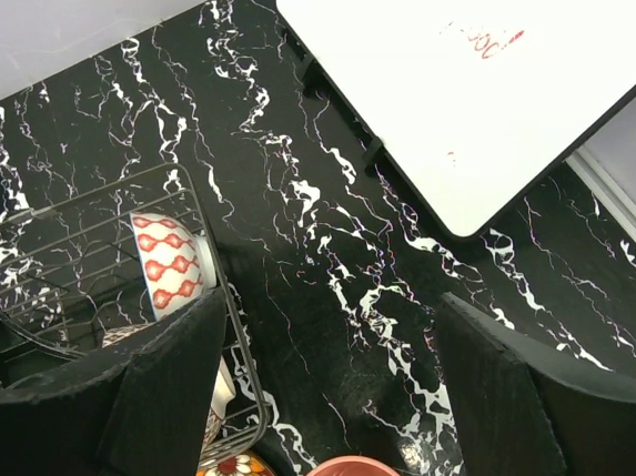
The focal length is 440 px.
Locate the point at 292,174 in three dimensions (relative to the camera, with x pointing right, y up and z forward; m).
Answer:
(-0.029, 0.072, 0.499)

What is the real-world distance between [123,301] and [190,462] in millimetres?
399

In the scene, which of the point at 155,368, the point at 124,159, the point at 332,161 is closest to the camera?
the point at 155,368

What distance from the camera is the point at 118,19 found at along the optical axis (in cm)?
60.0

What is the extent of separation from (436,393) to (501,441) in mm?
325

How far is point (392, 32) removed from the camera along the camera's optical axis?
0.439 meters

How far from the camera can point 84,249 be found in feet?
1.653

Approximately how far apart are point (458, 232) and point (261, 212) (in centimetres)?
21.3

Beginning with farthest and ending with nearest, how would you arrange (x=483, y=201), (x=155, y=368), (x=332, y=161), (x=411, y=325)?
(x=332, y=161), (x=411, y=325), (x=483, y=201), (x=155, y=368)

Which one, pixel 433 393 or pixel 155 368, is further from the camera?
pixel 433 393

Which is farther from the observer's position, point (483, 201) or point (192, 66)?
point (192, 66)

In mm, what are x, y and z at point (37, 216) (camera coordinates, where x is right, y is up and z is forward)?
(-338, 25, 529)

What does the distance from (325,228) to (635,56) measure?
297 mm

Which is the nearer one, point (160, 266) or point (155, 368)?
point (155, 368)

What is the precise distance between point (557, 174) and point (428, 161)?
147 mm

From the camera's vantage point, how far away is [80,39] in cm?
59.9

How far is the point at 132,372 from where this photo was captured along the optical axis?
8.4 cm

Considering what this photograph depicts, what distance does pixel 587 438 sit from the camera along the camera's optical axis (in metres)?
0.058

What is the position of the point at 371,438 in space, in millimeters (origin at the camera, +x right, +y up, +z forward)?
(48, -181, 385)

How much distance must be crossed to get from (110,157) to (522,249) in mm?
492

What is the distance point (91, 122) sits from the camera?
57.5 cm

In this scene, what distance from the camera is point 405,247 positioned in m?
0.446

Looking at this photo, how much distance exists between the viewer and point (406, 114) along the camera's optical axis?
1.433 feet
